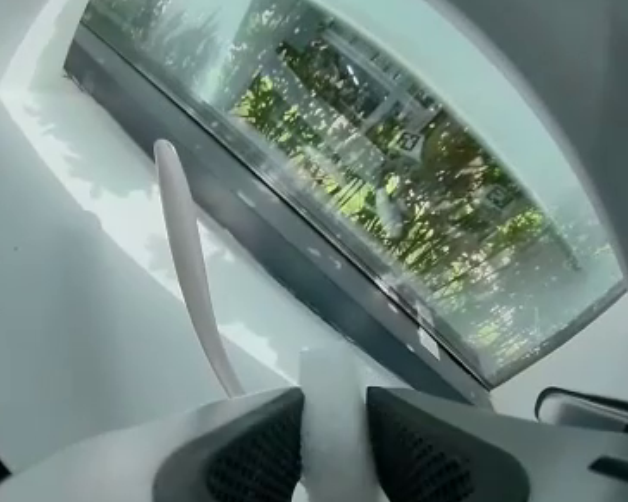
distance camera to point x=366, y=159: 0.385 m.
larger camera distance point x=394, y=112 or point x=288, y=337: Point x=394, y=112.
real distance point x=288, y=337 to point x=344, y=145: 0.293 m.
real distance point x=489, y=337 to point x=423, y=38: 0.508 m.
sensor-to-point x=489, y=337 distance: 0.399 m.
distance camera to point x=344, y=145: 0.389 m.
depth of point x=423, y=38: 0.302 m.
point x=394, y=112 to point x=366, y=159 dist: 0.082 m.
